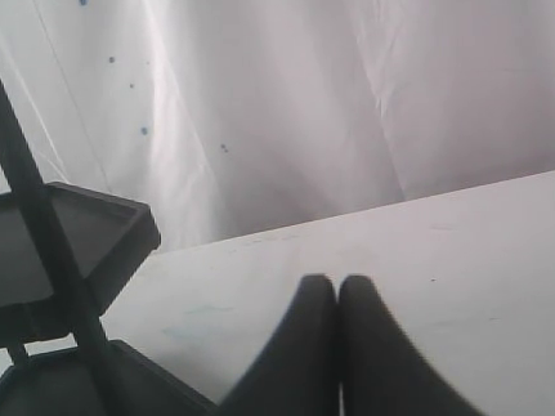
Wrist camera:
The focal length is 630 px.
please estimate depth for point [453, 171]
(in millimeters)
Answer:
Roughly 787 mm from the viewpoint.
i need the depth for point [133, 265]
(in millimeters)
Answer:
Its depth is about 358 mm.
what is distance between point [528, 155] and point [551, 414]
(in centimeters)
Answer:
roughly 44 cm
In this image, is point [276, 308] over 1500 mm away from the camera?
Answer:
No
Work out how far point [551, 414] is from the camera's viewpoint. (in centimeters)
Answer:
Depth: 39 cm.
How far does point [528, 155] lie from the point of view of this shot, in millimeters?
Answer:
The depth is 758 mm.
